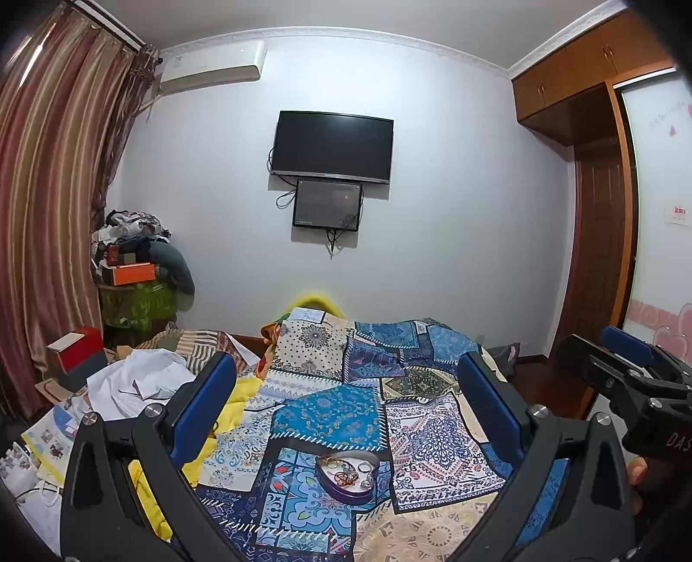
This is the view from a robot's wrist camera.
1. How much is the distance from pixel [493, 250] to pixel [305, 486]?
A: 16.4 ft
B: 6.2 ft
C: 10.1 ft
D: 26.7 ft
B
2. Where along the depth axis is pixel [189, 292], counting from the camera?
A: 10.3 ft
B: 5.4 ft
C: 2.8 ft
B
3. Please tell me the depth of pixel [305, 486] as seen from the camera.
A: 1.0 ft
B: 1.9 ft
A
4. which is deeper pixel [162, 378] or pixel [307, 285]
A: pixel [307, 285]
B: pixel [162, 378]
A
